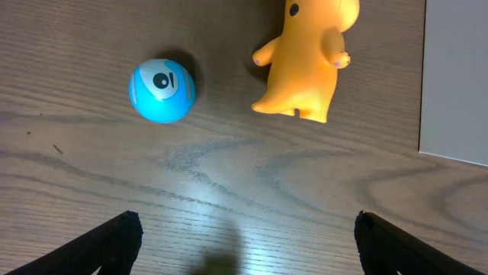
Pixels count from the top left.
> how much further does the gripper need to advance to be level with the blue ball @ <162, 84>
Around 13.2 centimeters
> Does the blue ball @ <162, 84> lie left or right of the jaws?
Left
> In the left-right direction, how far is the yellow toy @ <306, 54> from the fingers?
Right by 5.1 centimeters
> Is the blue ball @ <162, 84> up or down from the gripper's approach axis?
Up
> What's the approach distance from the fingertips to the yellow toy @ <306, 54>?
Around 14.5 centimeters
